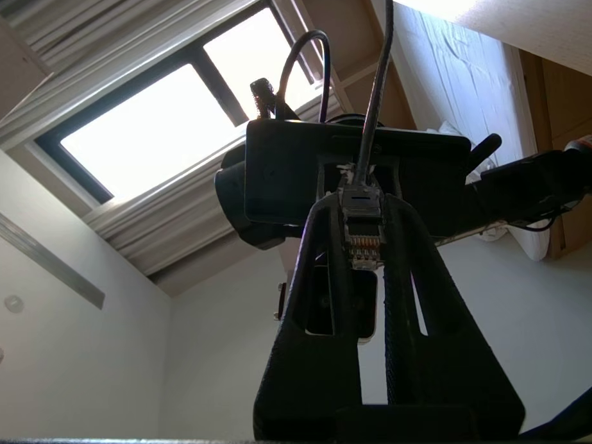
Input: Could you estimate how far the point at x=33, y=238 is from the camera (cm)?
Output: 273.9 cm
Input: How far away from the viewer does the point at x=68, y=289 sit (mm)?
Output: 2800 mm
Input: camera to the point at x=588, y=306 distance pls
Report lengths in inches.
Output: 72.5 in
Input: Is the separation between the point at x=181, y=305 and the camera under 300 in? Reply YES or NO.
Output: YES
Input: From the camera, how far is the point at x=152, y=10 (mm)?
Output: 2563 mm
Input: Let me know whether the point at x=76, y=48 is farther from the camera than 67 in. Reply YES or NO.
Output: YES
